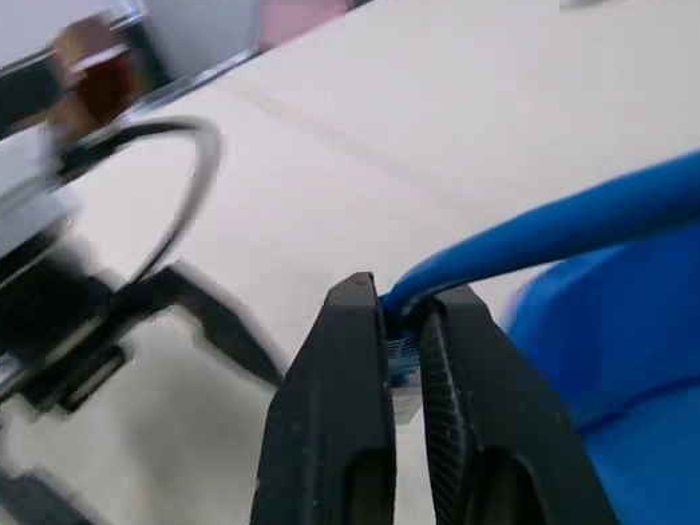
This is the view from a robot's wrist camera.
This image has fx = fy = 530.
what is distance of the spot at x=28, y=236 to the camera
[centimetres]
14.8 cm
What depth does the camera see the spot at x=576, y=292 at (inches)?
7.6 in
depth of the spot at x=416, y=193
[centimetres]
38.3 cm
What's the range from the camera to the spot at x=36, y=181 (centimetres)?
14.1 cm
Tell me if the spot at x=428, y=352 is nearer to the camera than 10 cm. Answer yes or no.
yes
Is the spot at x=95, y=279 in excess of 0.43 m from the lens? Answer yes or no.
no
